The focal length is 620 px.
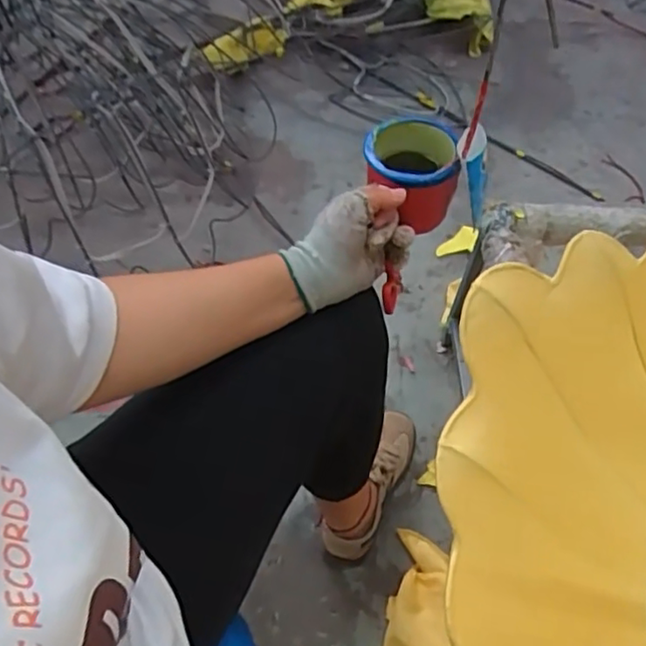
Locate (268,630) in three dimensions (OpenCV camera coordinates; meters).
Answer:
(-0.071, 0.418, 0.854)

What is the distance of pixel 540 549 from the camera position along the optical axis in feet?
1.537

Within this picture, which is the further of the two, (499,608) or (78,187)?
(78,187)

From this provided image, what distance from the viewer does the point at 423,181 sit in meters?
0.525

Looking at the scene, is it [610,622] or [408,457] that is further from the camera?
[408,457]

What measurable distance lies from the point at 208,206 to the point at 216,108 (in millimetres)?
197

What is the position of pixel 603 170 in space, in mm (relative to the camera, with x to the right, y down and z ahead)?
(599, -326, 1262)

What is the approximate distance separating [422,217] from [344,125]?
0.837 meters

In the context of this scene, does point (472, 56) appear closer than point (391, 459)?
No

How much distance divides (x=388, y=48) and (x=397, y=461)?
0.932 metres

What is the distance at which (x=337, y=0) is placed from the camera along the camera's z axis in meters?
1.376

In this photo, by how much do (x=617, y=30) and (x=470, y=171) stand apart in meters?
1.205

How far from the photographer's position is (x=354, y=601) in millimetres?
879

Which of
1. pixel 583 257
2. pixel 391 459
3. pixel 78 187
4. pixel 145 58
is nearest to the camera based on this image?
pixel 583 257

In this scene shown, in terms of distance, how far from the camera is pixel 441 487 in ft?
1.350

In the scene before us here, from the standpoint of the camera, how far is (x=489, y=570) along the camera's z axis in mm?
426

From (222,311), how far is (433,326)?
65.6cm

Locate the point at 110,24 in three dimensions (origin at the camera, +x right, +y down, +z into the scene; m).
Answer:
(-0.326, -0.467, 1.012)

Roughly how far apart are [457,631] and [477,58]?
128.1 cm

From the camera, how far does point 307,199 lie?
4.041ft

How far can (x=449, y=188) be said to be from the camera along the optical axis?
1.784ft

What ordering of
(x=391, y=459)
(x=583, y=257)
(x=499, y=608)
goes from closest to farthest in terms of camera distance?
(x=499, y=608) → (x=583, y=257) → (x=391, y=459)

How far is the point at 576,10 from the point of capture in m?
1.432
